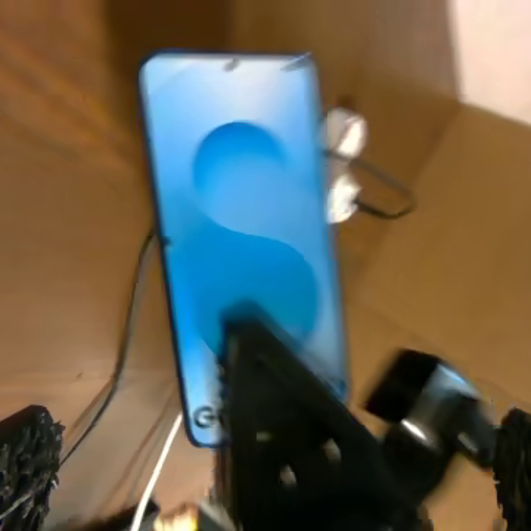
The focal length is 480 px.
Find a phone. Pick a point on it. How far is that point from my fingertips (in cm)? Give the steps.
Where the fingertips would meet: at (278, 435), depth ~ 9.5 cm
Phone: at (229, 102), depth ~ 18.9 cm
Forward = object depth - fingertip depth = 18.9 - 9.5 = 9.4 cm
Right of the fingertips ~ -2.0 cm
Down from the fingertips ~ -9.8 cm
Distance = sqrt(forward**2 + right**2 + down**2) = sqrt(9.4**2 + (-2.0)**2 + (-9.8)**2) = 13.7 cm
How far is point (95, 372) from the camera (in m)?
0.390
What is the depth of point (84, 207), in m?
0.296
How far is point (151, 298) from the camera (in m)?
0.400
